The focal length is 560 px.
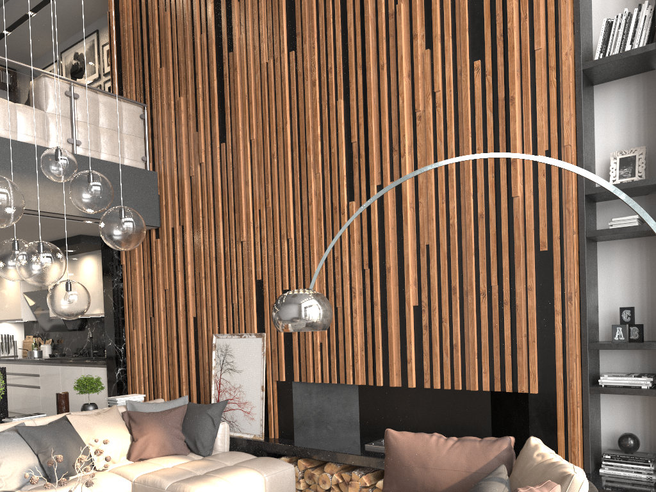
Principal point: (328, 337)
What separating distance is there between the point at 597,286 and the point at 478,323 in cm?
87

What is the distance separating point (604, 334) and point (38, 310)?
7714 mm

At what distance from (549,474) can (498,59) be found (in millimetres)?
2863

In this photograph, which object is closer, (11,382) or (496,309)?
(496,309)

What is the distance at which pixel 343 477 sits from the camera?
468 cm

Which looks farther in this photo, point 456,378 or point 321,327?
point 456,378

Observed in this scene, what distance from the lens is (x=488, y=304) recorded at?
13.1 feet

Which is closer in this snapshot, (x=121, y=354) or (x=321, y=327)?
(x=321, y=327)

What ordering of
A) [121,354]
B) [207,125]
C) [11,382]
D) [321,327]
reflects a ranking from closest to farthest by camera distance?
[321,327]
[207,125]
[121,354]
[11,382]

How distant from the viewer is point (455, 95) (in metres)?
4.06

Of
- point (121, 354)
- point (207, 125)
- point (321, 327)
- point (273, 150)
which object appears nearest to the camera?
point (321, 327)

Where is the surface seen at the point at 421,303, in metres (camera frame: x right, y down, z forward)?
(0.72, -0.26, 4.30)

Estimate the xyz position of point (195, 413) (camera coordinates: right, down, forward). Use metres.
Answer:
(-1.24, 0.71, 5.21)

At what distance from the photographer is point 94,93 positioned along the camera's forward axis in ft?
18.7

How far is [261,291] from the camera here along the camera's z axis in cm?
532

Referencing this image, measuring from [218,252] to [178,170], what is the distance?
108 cm

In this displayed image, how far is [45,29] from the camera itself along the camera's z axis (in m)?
7.82

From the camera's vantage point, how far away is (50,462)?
301 centimetres

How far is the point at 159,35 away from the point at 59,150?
414cm

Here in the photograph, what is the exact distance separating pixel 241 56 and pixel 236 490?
3.96 meters

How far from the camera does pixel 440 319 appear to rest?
4.21 metres

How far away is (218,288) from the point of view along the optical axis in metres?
5.68

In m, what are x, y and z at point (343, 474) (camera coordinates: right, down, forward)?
(0.12, 1.13, 4.62)
